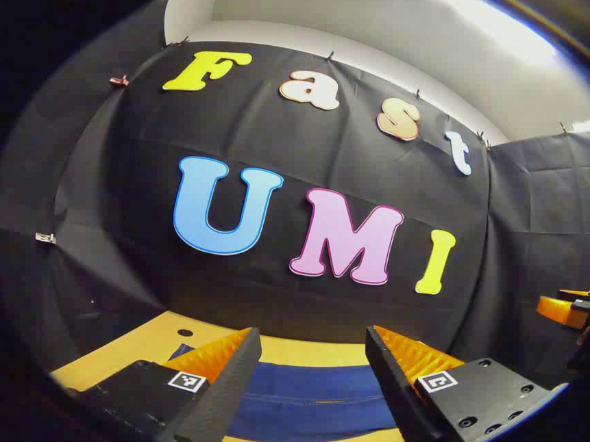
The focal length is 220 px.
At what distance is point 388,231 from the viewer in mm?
679

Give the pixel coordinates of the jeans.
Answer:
(308,401)

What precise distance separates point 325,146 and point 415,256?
1.771ft

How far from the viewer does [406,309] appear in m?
0.696

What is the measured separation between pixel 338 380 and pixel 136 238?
0.814 metres

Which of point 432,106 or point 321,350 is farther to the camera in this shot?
point 432,106

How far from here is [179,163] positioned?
1.996 feet

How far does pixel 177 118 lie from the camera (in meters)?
0.600

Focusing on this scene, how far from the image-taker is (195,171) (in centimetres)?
61.5

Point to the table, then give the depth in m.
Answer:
(152, 343), 0.425 m

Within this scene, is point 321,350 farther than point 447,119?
No

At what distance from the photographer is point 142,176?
1.956 feet

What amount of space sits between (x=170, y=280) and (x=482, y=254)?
1296mm

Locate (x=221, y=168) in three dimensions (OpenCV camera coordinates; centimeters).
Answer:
(-22.5, -18.1, 62.6)

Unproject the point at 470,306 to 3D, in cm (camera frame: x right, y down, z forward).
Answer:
(80.6, 44.6, 70.0)

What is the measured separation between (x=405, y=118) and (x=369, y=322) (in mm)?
928

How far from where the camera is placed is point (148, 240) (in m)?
0.624

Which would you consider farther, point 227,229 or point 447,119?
point 447,119

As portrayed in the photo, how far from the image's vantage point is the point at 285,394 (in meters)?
0.354
